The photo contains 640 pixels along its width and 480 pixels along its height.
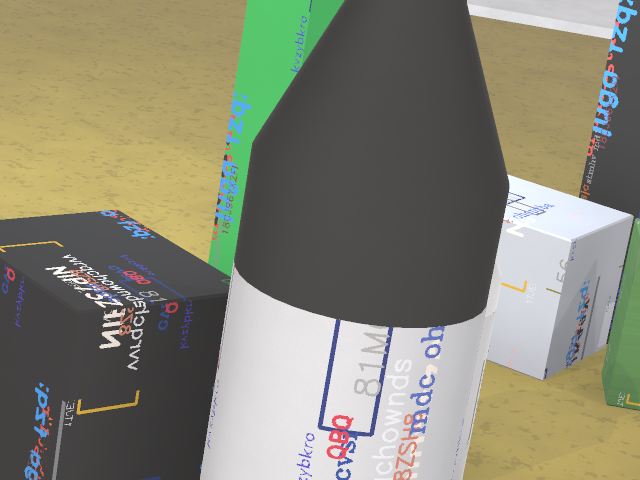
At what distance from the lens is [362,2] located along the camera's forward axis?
1.881 ft

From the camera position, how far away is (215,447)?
2.006 ft

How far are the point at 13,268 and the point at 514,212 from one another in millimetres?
393

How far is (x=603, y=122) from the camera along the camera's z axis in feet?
3.348

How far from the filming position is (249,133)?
0.979m

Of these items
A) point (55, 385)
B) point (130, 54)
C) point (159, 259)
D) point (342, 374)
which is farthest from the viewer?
point (130, 54)

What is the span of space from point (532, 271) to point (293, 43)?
154mm

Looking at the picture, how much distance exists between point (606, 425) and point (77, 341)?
385 mm

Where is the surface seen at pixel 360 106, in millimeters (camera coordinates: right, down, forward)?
(11, -37, 566)

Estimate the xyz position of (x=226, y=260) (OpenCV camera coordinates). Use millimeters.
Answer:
(-45, 10, 1000)

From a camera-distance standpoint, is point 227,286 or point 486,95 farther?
point 227,286

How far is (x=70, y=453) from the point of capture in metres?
0.624

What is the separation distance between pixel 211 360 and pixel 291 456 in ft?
0.224

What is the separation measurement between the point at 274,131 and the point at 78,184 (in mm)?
576

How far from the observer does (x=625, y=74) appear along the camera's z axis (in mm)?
1008

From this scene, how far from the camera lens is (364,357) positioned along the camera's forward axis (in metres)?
0.577

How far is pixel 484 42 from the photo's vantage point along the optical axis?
167.5 cm

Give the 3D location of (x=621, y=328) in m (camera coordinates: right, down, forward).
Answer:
(0.139, 0.041, 0.949)

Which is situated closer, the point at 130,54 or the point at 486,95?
the point at 486,95

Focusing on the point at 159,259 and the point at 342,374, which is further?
the point at 159,259

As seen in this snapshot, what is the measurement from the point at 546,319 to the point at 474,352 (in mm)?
368

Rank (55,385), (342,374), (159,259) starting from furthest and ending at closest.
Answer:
(159,259) → (55,385) → (342,374)

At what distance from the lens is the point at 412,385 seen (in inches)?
23.00
